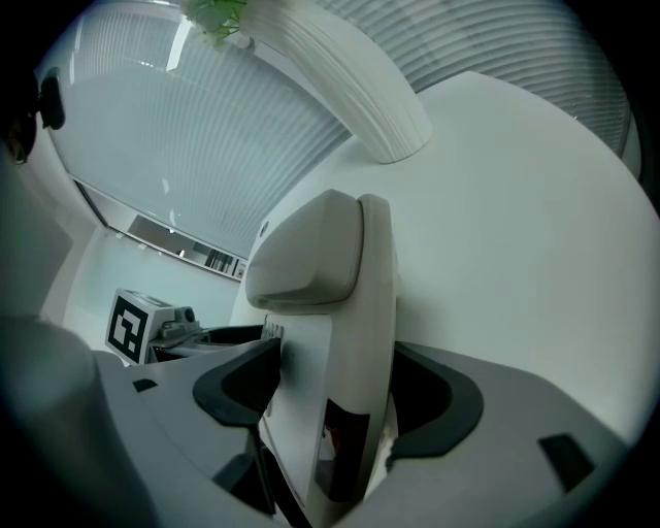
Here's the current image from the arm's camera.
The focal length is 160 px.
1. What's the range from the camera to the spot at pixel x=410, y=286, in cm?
10.5 centimeters.
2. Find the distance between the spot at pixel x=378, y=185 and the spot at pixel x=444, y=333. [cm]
16.4 centimeters.
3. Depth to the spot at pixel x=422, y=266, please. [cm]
10.4 centimeters.
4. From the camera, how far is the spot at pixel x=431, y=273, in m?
0.097 meters.
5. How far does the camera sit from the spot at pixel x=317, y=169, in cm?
35.4 centimeters.
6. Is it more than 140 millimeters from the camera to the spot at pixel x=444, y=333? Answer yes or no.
No.
